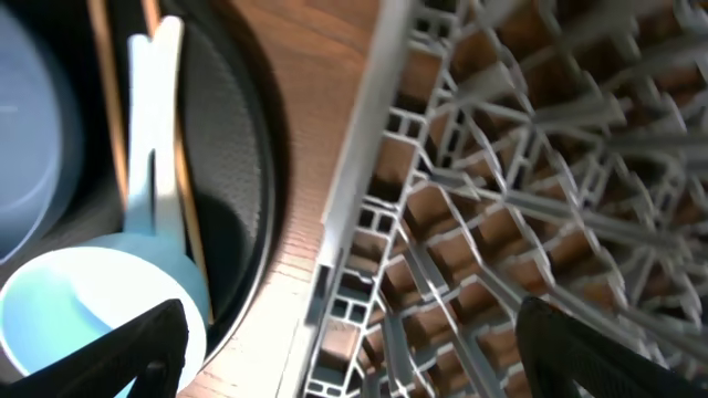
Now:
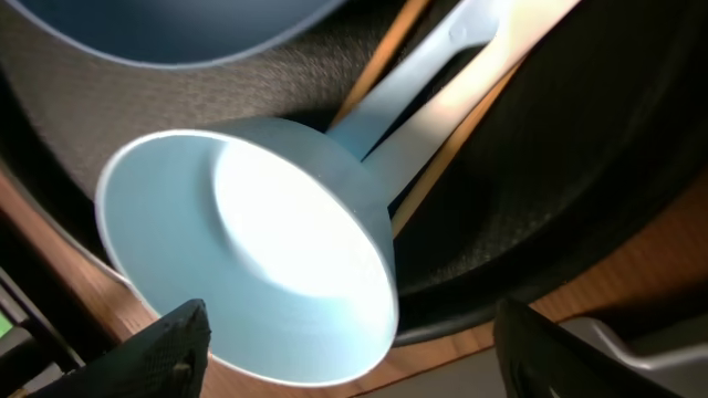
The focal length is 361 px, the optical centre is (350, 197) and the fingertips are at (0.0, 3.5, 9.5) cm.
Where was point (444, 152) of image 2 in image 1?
[183, 200]
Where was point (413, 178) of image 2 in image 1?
[183, 223]
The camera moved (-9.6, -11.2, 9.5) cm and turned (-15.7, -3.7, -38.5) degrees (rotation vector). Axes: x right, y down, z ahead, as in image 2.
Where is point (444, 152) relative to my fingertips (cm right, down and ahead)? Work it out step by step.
Match in image 1: (183, 200)
Lens distortion: small
Corrected for the turn = (183, 200) rotated by (15.7, 3.7, 38.5) degrees = (267, 3)
Parallax in x = 267 - 444 = -177 px
Pixels from centre = 267 - 350 = -83 px
Depth = (focal length · move right - pixels from centre · move ahead) / parallax = (361 · (-9.6) - (-83) · 9.5) / (-177) = (-3465.6 - (-788.5)) / (-177) = -2677.1 / (-177) = 15.1 cm
Right of the camera = (x - centre x) · depth / focal length = (444 - 350) · 15.1 / 361 = 3.9 cm
Down from the camera = (y - centre y) · depth / focal length = (152 - 197) · 15.1 / 361 = -1.9 cm
Offset = (right, down, depth) - fingertips = (3.9, -1.9, 15.1) - (0.0, 3.5, 9.5) = (3.9, -5.4, 5.6) cm
Between the fingers? no
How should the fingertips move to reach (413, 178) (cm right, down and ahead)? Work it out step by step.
Match in image 1: (183, 223)
Lens distortion: small
Corrected for the turn = (183, 223) rotated by (15.7, 3.7, 38.5) degrees = (254, 24)
Parallax in x = 254 - 413 = -159 px
Pixels from centre = 254 - 350 = -96 px
Depth = (focal length · move right - pixels from centre · move ahead) / parallax = (361 · (-9.6) - (-96) · 9.5) / (-159) = (-3465.6 - (-912)) / (-159) = -2553.6 / (-159) = 16.1 cm
Right of the camera = (x - centre x) · depth / focal length = (413 - 350) · 16.1 / 361 = 2.8 cm
Down from the camera = (y - centre y) · depth / focal length = (178 - 197) · 16.1 / 361 = -0.8 cm
Offset = (right, down, depth) - fingertips = (2.8, -0.8, 16.1) - (0.0, 3.5, 9.5) = (2.8, -4.3, 6.6) cm
Between the fingers? no
